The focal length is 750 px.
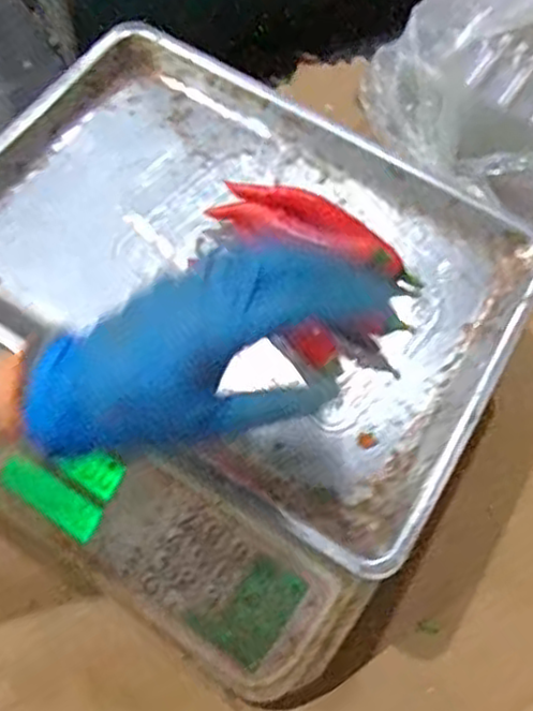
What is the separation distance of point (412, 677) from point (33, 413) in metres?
0.292

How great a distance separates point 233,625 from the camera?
0.442m

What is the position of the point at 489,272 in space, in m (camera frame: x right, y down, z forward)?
(0.140, -0.053, 0.469)

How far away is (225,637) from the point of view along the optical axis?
1.461ft

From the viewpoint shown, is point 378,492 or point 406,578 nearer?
point 378,492

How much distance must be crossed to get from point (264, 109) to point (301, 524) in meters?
0.282

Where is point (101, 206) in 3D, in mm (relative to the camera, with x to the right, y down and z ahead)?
(-104, -95, 466)

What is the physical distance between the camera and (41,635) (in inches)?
18.51

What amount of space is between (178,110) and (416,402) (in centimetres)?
25.6

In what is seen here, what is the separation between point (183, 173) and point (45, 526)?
238 millimetres

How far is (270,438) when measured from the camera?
1.383 feet

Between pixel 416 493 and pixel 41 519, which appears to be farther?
pixel 41 519

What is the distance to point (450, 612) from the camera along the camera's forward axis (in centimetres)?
49.1

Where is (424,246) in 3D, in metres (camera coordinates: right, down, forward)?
(0.101, -0.072, 0.481)

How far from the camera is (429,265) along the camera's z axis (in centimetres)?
47.5

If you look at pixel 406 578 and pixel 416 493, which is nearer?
pixel 416 493

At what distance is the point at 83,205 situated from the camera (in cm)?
46.6

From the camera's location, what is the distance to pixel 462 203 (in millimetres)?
481

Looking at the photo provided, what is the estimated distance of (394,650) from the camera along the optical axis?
1.572ft

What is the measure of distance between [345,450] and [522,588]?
17.5cm

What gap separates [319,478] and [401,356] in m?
0.088
